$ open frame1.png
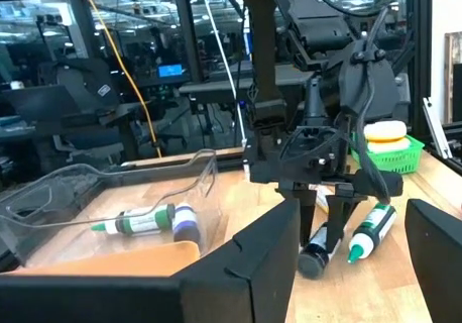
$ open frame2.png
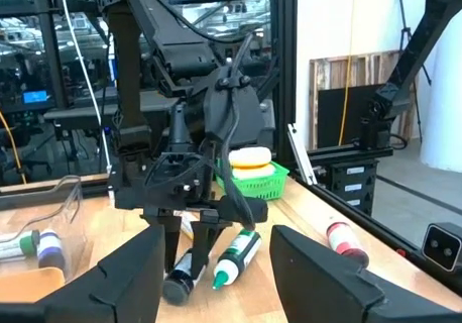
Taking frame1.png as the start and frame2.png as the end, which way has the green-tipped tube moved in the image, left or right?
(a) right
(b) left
b
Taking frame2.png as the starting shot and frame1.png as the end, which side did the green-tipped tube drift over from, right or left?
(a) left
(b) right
a
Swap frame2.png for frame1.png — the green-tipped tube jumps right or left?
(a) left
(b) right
b
